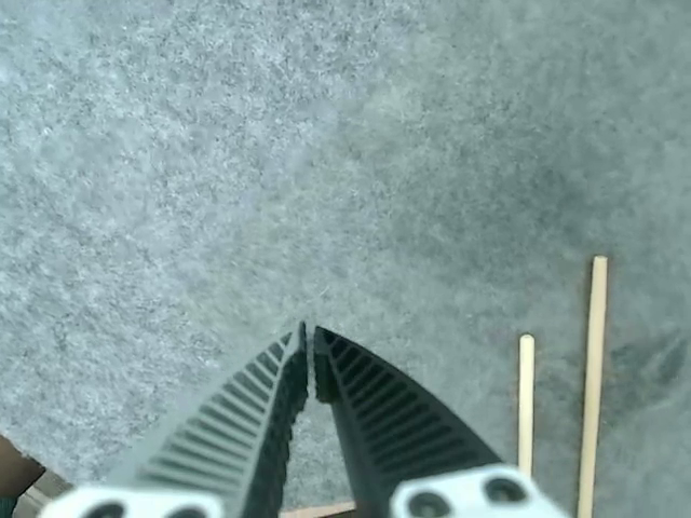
**What's the camera depth reading for the spot at pixel x=133, y=490? I need it in cm. Roughly is fine. Number only.**
7

**From the camera, how far is the spot at pixel x=217, y=338? I need it in cm. Roughly is fine. Number only.**
19

**Find the depth of the spot at pixel x=498, y=169. I need it in cm. Roughly is fine. Number only.**
18

**Between the spot at pixel x=680, y=299 and the spot at pixel x=133, y=490, how far is it? I need it in cm. Roughly is fine. Number only.**
20

**is the camera less than 34 cm away from the spot at pixel x=38, y=104**
Yes

**Depth of the spot at pixel x=680, y=299 from the viewer? I need it in cm. Roughly is fine. Number only.**
19

